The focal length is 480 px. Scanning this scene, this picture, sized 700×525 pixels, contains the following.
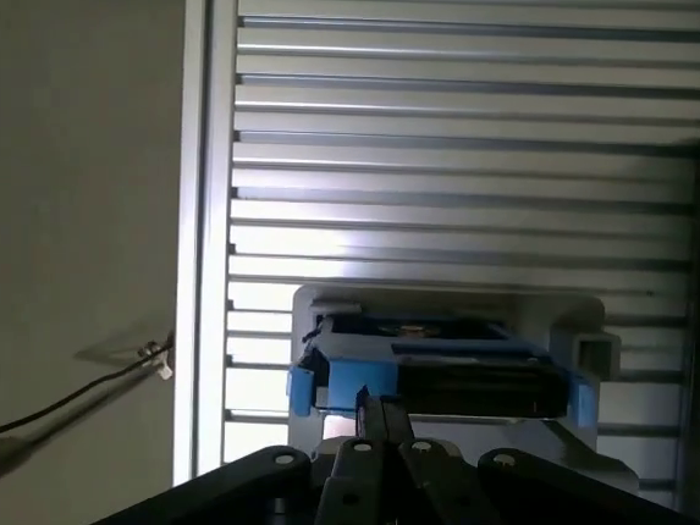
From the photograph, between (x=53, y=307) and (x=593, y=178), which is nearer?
(x=593, y=178)

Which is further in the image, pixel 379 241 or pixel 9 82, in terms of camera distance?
pixel 9 82

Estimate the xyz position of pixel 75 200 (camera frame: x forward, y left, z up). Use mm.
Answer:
(1148, 668, 150)

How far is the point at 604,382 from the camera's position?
13.34 inches

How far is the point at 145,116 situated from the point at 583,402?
1.193 meters

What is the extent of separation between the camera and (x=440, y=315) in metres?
0.330

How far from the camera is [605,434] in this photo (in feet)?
1.114

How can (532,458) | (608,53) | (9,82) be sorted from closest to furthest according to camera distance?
(532,458), (608,53), (9,82)

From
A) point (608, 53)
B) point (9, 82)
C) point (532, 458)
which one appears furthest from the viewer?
point (9, 82)

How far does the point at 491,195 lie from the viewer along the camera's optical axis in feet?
1.104

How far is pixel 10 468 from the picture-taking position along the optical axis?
44.2cm

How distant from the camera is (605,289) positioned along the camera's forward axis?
0.337 metres

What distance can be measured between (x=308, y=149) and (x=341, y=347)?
188 millimetres

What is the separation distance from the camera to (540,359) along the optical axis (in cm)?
20.3

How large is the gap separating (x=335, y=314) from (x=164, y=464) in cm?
108.8

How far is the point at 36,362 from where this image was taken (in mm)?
1160

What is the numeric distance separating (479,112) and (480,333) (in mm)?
161

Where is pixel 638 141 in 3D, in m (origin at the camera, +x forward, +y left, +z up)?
(0.334, -0.202, 0.085)

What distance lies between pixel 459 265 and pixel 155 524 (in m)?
0.284

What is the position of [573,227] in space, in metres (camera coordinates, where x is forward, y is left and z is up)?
(0.336, -0.157, 0.024)

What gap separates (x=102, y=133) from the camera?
1144mm

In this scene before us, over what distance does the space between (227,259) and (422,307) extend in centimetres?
14.2

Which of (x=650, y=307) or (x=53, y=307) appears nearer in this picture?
(x=650, y=307)
